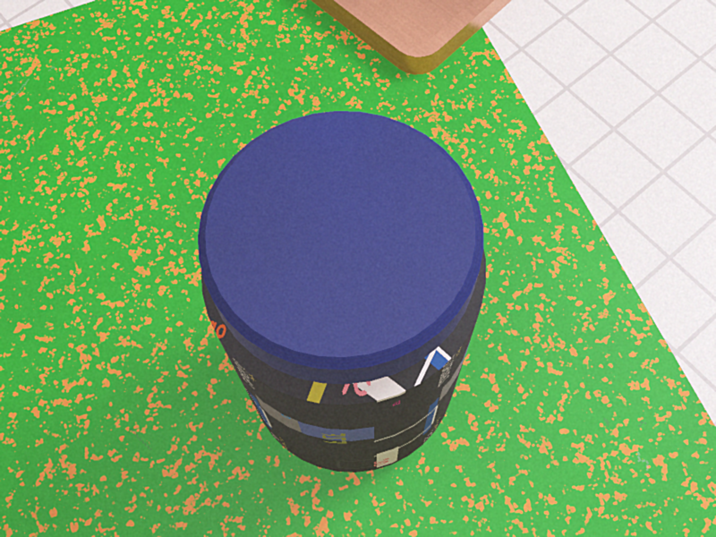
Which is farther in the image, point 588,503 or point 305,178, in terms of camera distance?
point 588,503

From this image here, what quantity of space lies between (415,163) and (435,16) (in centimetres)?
17.1

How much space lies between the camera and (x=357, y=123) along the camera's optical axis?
7.53 inches

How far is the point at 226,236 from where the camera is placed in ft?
0.593

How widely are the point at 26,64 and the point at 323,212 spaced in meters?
0.209

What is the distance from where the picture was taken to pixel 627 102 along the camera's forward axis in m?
0.325

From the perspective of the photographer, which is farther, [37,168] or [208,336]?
[37,168]

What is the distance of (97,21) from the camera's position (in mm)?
344

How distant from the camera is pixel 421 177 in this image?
186 millimetres

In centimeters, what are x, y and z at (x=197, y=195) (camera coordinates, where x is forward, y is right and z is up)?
(31.2, -5.9, 2.7)

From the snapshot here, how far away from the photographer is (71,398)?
282mm

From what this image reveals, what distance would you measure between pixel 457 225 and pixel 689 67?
19.7cm

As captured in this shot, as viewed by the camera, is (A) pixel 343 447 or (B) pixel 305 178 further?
(A) pixel 343 447

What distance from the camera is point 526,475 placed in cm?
27.0

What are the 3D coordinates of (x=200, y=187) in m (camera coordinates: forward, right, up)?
(0.313, -0.058, 0.030)

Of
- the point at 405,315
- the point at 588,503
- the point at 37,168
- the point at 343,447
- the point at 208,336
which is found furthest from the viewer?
the point at 37,168

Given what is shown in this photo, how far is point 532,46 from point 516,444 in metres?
0.159

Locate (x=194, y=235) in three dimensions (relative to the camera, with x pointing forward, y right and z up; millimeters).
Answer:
(305, -59, 12)

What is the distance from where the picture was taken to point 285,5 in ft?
1.134

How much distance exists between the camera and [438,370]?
18.9 cm

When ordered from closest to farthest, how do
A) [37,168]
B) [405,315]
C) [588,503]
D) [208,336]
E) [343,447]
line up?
[405,315] < [343,447] < [588,503] < [208,336] < [37,168]

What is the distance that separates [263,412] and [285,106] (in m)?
0.139

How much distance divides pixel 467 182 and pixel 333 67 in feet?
0.532
